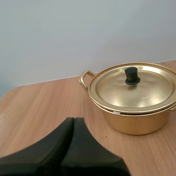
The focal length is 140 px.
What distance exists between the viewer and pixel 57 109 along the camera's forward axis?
366 mm

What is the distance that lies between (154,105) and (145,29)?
0.970ft

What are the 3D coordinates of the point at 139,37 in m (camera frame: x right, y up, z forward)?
(0.156, 0.153, 0.428)

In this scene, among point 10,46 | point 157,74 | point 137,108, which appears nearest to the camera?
point 137,108

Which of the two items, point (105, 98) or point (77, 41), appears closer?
point (105, 98)

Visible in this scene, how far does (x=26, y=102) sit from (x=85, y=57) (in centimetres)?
22.9

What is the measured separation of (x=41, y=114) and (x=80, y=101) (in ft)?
0.34

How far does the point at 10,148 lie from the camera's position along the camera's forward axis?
0.29 metres

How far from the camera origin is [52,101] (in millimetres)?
401

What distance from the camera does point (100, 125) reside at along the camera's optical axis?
290 mm

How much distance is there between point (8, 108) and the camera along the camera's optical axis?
418 mm

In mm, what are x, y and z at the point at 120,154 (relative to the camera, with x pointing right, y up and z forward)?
(52, -108, 230)

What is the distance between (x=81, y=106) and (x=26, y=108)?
162 mm

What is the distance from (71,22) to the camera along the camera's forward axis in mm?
410

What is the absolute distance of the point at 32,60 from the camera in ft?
1.56

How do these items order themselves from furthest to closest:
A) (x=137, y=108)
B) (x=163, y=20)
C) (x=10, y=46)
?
(x=10, y=46) → (x=163, y=20) → (x=137, y=108)

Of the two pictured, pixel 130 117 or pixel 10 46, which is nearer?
pixel 130 117

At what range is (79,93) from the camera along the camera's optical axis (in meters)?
0.41

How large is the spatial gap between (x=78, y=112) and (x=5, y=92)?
365 millimetres

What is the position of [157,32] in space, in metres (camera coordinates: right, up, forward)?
(0.206, 0.167, 0.418)

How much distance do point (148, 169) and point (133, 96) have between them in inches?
4.28

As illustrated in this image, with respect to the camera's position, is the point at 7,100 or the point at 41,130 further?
the point at 7,100

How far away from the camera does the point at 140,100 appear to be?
0.22 meters
